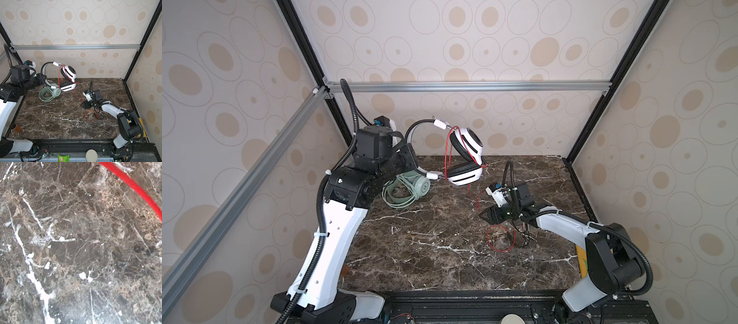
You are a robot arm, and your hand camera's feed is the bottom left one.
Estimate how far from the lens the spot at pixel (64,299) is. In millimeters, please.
261 mm

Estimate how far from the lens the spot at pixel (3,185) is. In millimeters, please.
415 mm

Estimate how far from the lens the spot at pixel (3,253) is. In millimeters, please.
361 mm

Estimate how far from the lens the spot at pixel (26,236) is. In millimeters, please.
337 mm

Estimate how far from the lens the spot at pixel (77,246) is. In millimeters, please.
267 mm

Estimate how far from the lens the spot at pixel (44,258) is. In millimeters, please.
299 mm

